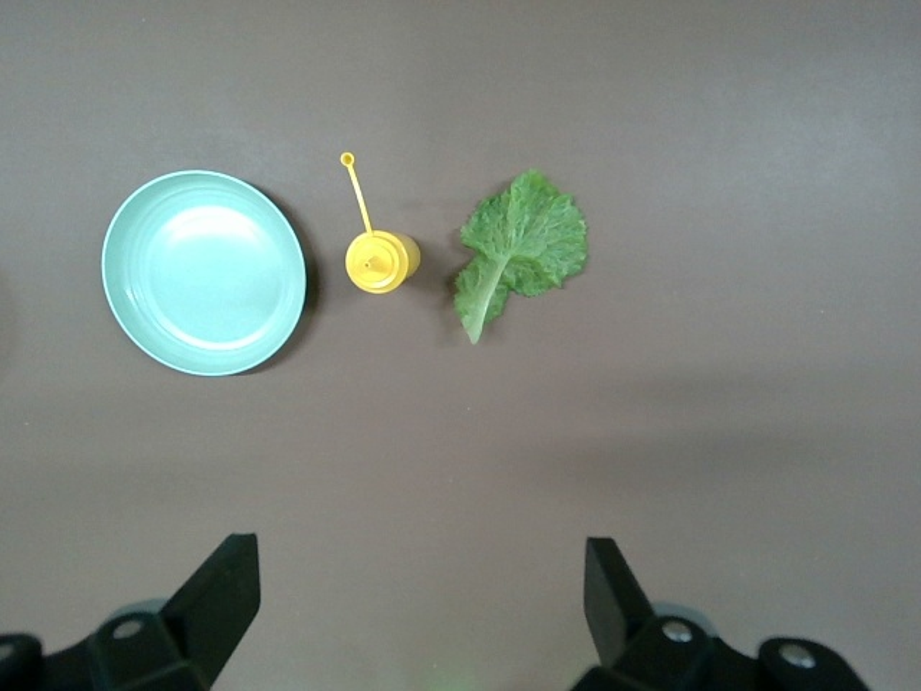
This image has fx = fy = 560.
> If you cut out the ruffled green lettuce leaf and the yellow squeeze bottle seen at x=382, y=261 and pasted them in a row reversing their left-to-right order, which would be leftmost, the yellow squeeze bottle seen at x=382, y=261 or the ruffled green lettuce leaf?
The ruffled green lettuce leaf.
> If a robot that mixes up left and right were told to grab the one on the left in this view, which of the yellow squeeze bottle seen at x=382, y=261 or the ruffled green lettuce leaf would it grab?
The ruffled green lettuce leaf.
